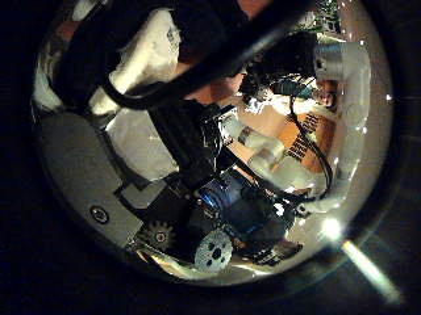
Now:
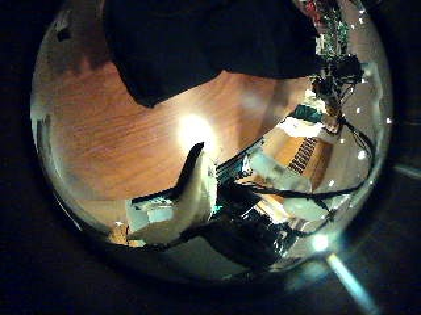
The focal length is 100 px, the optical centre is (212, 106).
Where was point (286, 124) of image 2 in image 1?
[273, 100]
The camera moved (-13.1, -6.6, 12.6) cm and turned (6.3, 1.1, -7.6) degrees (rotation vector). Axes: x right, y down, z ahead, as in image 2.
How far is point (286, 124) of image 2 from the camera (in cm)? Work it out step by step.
Match in image 1: (273, 100)
Lens distortion: too large to triangulate
Estimated depth ≈ 83.8 cm
